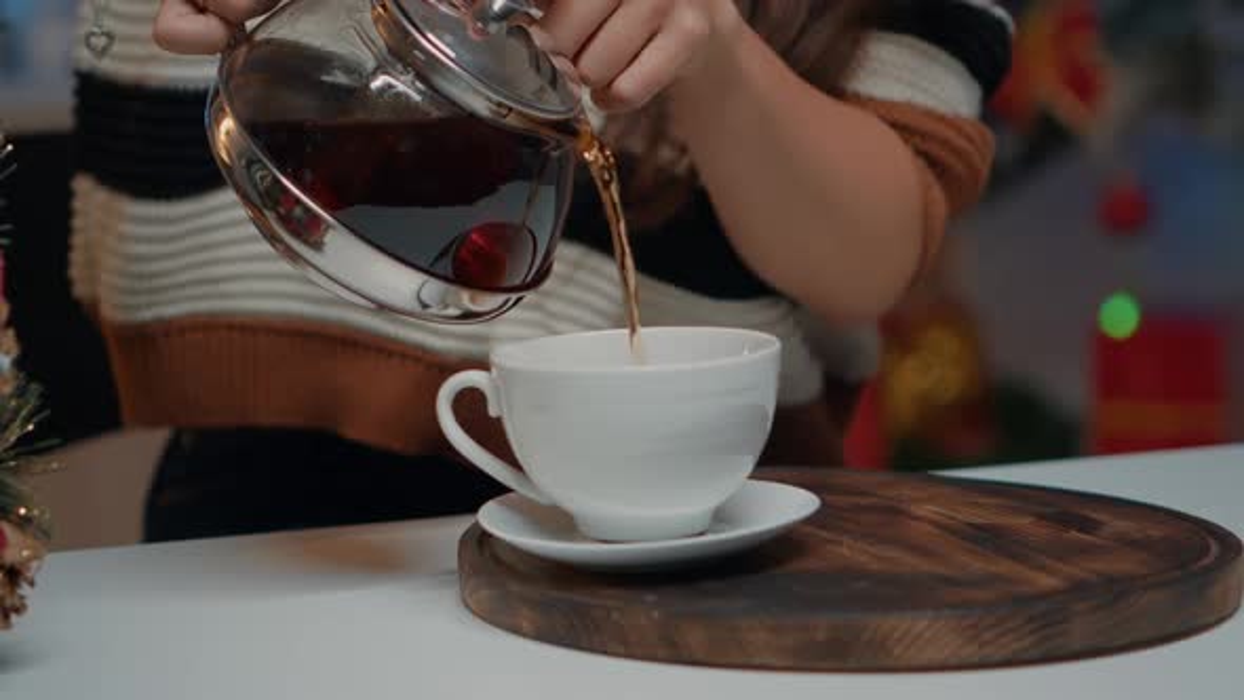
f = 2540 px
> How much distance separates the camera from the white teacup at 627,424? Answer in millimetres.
973 mm
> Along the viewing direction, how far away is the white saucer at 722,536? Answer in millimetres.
975 mm
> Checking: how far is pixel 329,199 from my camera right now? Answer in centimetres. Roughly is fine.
95 cm
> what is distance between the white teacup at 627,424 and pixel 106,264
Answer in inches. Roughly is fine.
19 in
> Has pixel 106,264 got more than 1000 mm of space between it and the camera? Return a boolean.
True
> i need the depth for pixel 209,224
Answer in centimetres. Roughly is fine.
133 cm
